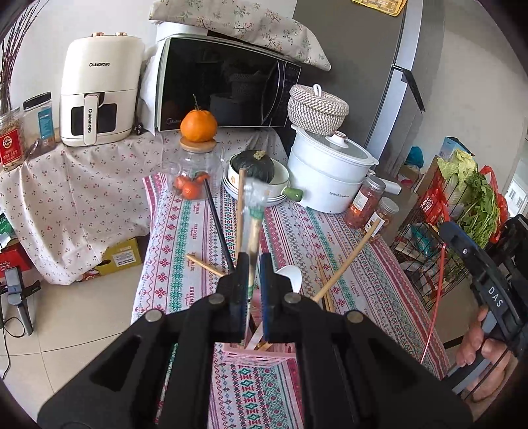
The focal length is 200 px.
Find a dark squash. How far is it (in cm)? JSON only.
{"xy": [259, 166], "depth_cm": 45.0}
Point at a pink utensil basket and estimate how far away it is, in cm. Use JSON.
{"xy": [272, 355], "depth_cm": 15.3}
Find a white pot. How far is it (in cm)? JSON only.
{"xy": [325, 194], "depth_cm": 48.4}
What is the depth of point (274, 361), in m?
0.181
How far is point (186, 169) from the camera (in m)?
0.417
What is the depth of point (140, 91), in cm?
43.5
